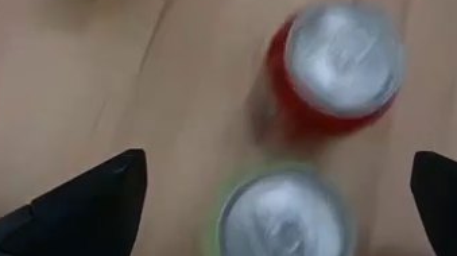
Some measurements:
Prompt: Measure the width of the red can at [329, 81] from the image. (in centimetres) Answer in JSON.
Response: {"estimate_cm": 6.5}

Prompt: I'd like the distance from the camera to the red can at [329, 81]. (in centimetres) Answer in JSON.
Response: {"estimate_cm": 19.2}

